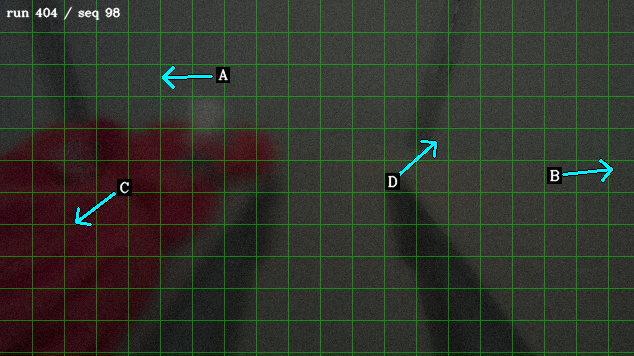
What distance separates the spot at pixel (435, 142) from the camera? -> About 0.825 metres
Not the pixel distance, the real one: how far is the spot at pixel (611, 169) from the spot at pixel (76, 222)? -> About 1.311 metres
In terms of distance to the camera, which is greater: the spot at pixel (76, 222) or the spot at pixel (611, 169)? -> The spot at pixel (611, 169)
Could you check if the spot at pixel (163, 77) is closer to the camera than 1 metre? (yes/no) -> Yes
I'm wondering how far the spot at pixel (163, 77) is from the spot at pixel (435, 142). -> About 0.818 metres
